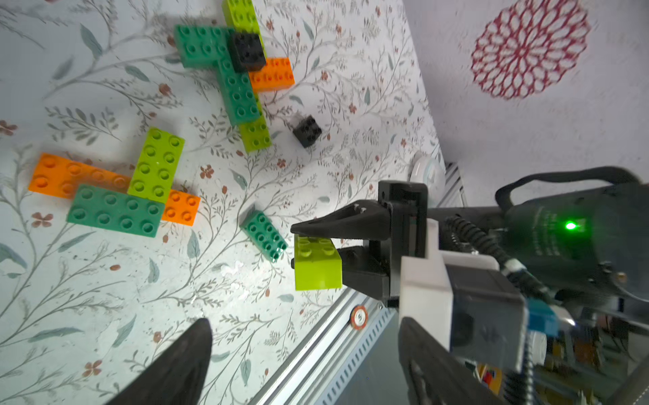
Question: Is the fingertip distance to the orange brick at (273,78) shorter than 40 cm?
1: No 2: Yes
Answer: 2: Yes

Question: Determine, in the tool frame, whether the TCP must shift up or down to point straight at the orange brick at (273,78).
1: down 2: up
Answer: 2: up

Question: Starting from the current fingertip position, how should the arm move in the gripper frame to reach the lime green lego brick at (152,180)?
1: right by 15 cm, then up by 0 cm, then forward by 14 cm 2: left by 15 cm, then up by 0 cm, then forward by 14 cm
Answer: 2: left by 15 cm, then up by 0 cm, then forward by 14 cm

